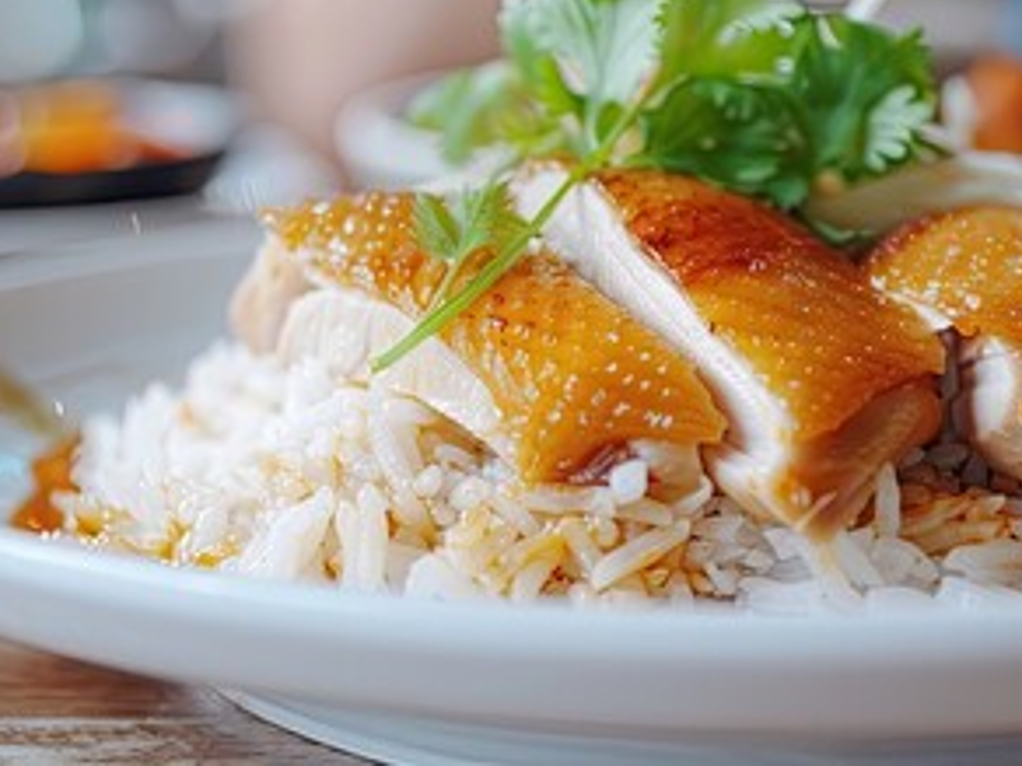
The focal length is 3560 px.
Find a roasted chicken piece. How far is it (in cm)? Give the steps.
Position in the image: (488, 355)
Endpoints: (260, 253), (715, 438)
Size in pixels = sqrt((715 - 260)^2 + (438 - 253)^2) = 491 px
Real size ≈ 6.5 cm
Distance = focal length * real size / size in pixels = 3560 * 6.5 / 491 = 47.1 cm
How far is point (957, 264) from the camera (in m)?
0.482
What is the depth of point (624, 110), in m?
0.520
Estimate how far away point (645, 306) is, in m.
0.478
